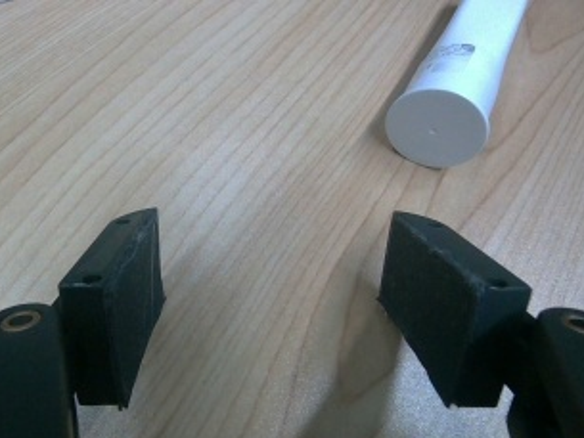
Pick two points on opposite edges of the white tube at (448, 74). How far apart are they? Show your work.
True span ≈ 2.2 cm
Endpoints: (419, 66), (498, 89)
Span in pixels = √((498 − 419)² + (89 − 66)²) = 82 px
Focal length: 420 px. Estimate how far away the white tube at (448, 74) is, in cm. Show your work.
Depth = focal length × true span ÷ span in pixels = 420 × 2.2 ÷ 82 = 11.3 cm
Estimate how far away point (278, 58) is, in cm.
15.1
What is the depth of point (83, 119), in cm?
13.6
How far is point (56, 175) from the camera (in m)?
0.125
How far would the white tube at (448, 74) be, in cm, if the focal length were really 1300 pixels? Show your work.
Depth = focal length × true span ÷ span in pixels = 1300 × 2.2 ÷ 82 = 34.9 cm
